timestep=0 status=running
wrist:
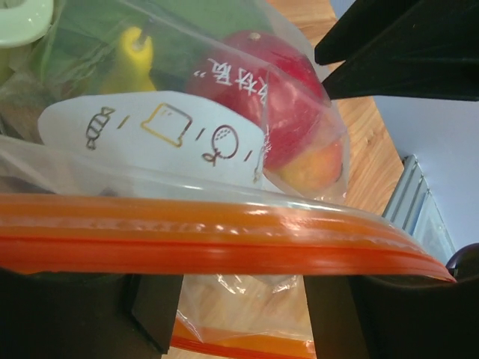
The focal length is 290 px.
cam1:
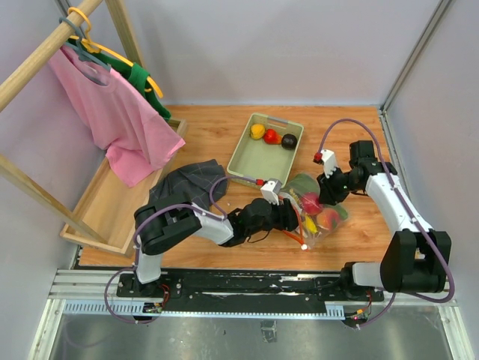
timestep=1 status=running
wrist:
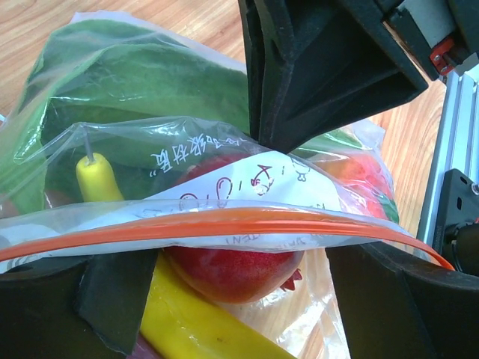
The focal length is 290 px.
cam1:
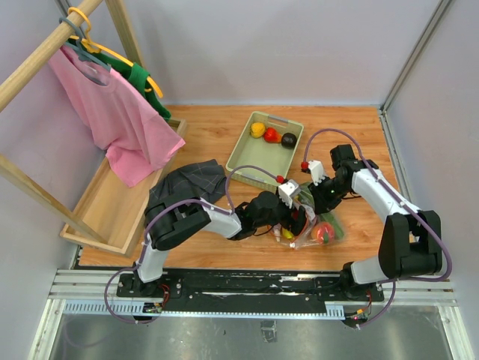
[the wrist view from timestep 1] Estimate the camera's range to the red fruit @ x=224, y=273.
The distance between the lens and the red fruit @ x=224, y=273 is 11.3cm.

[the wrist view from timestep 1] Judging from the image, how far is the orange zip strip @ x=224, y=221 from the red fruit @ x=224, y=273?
The straight-line distance between the orange zip strip @ x=224, y=221 and the red fruit @ x=224, y=273 is 4.5cm.

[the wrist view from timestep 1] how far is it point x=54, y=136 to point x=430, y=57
A straight line from point x=54, y=136 to point x=430, y=57 would be 14.6cm long.

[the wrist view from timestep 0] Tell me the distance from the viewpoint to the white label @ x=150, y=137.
The z-distance from the camera to the white label @ x=150, y=137 is 9.8cm.

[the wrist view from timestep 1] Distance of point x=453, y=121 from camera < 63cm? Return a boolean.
true

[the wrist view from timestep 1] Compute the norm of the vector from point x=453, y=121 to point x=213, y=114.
The distance separating point x=453, y=121 and point x=213, y=114 is roughly 36.5cm.

